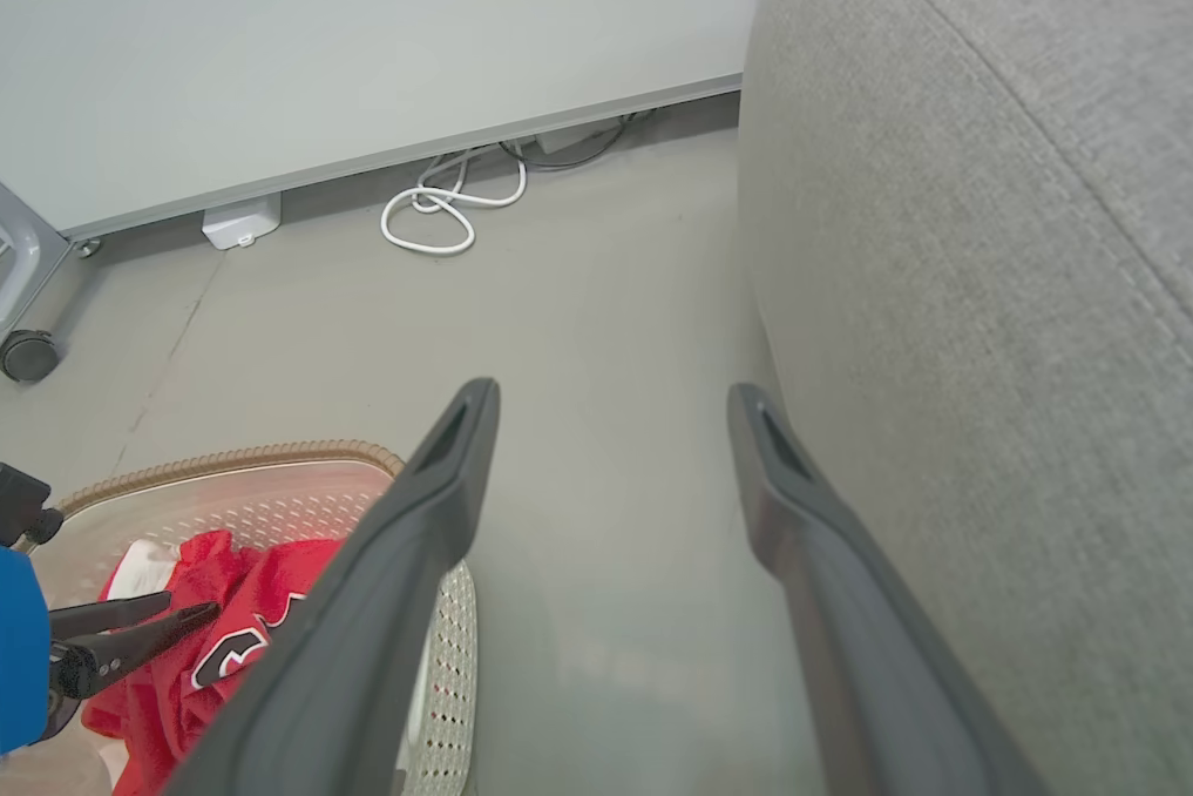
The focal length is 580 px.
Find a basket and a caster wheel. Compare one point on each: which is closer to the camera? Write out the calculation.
Basket: pixel (290, 492), depth: about 37.1 cm
Caster wheel: pixel (25, 359), depth: about 65.4 cm
Comparison: 37.1 < 65.4
Answer: basket
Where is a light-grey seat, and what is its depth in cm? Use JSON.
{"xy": [1057, 130], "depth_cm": 13.6}
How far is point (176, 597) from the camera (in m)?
0.318
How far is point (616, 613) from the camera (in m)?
0.412
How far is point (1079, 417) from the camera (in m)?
0.118
